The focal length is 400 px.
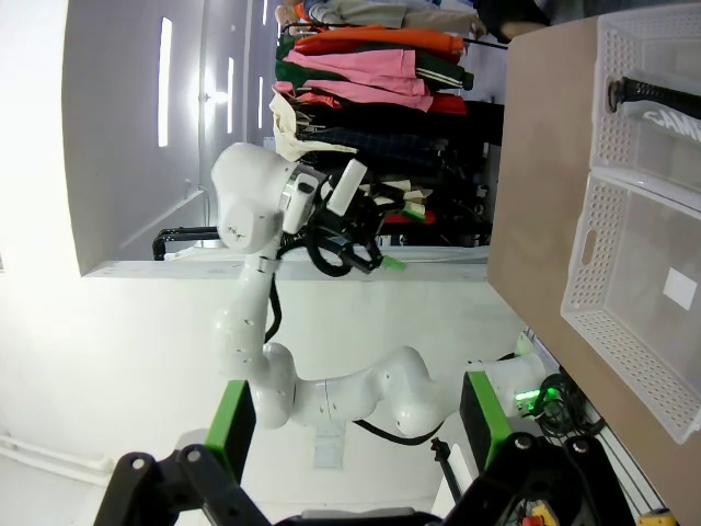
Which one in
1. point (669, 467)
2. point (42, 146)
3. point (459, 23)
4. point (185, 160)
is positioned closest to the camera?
point (669, 467)

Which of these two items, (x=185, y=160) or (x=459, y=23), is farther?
(x=185, y=160)

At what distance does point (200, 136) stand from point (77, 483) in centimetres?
333.1

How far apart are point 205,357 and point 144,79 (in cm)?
200.6

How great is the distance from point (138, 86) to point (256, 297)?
2472 millimetres

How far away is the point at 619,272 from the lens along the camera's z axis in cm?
48.1

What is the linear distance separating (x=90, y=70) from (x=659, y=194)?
2494mm

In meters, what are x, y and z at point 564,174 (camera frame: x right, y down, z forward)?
(0.370, -0.164, 0.615)

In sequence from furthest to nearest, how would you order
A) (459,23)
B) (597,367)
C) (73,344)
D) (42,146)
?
1. (459,23)
2. (73,344)
3. (42,146)
4. (597,367)

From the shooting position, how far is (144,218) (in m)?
2.603

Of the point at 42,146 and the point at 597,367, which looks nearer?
the point at 597,367

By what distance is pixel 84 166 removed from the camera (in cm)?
182.1

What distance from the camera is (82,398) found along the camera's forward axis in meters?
1.987

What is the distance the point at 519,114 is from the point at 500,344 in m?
1.565

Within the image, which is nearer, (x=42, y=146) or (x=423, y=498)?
(x=42, y=146)

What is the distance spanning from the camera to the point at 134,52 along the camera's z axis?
2130 mm

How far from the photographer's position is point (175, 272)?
6.087 feet

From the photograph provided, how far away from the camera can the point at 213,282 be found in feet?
5.948

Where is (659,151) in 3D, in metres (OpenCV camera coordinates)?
(0.390, -0.149, 0.381)

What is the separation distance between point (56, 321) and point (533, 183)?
2.388 m

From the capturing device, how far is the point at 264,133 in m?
5.611

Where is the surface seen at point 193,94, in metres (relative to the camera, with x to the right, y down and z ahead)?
(-1.504, -1.646, 3.317)

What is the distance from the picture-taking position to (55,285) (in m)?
1.774
